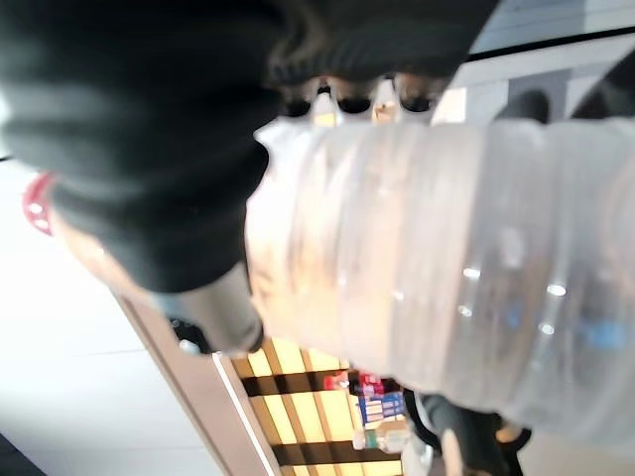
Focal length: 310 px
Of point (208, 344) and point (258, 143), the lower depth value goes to point (258, 143).
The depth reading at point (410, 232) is 87 mm.
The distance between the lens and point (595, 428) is 87 mm.
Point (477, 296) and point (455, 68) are 68 mm apart.
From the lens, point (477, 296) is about 83 mm away.
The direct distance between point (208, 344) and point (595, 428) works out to 113 mm.
